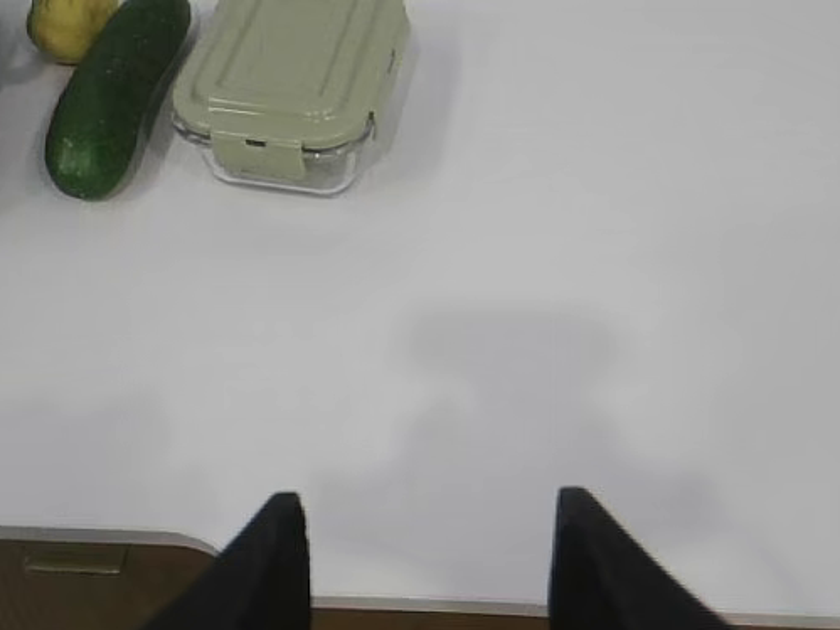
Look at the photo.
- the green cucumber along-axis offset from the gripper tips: 0.35 m
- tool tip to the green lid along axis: 0.34 m
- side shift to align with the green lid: left by 0.06 m
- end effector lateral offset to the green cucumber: left by 0.16 m
